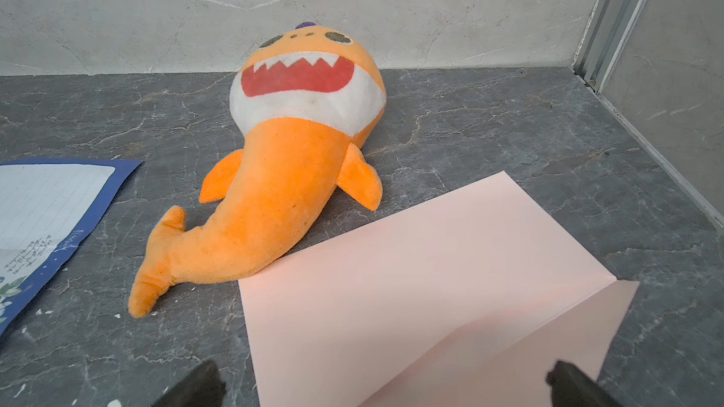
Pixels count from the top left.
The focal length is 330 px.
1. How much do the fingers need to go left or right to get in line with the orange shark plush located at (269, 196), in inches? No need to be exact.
3 in to the left
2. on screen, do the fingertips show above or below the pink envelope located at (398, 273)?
below
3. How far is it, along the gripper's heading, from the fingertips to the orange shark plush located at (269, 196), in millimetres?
103 mm
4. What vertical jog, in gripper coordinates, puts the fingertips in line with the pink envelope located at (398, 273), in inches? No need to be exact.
2 in down
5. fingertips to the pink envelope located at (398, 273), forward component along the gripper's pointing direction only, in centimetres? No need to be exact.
11 cm
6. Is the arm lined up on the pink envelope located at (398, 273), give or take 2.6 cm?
no
